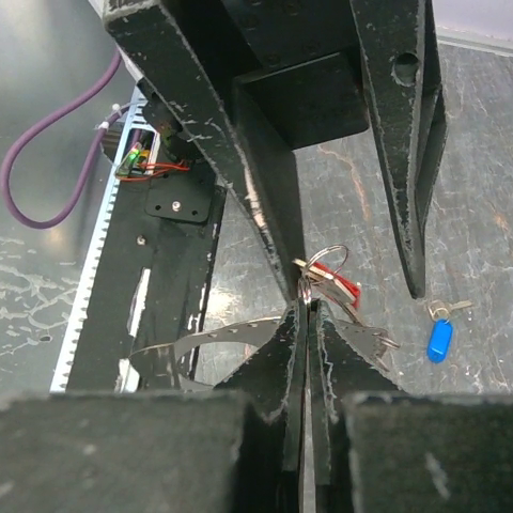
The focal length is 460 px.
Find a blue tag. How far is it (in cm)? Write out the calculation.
Location: (440, 337)
Endpoints: (433, 361), (446, 319)
Apparent size = √((446 - 433)² + (361 - 319)²) = 44 px
Real size ≈ 4.8 cm
Distance = focal length · real size / apparent size = 460 · 4.8 / 44 = 50.2 cm
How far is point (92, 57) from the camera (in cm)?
56.7
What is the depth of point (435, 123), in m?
0.19
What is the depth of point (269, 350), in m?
0.10
